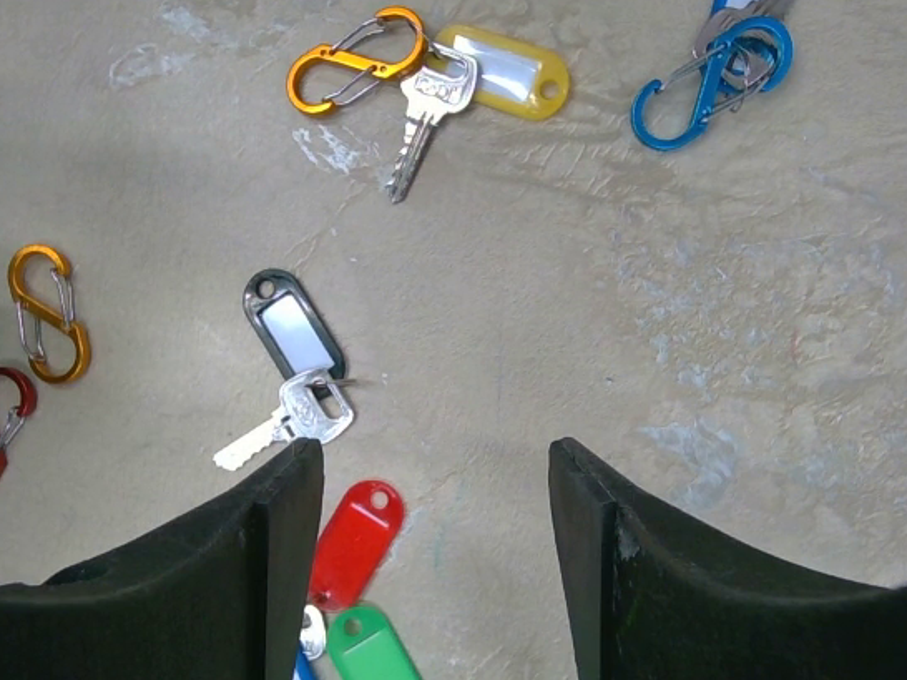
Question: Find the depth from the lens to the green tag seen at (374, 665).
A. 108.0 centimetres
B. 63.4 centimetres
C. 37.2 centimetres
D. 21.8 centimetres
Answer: D. 21.8 centimetres

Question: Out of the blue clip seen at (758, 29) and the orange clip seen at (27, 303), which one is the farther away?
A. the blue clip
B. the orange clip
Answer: B. the orange clip

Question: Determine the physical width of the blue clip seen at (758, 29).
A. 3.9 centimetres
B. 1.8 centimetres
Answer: B. 1.8 centimetres

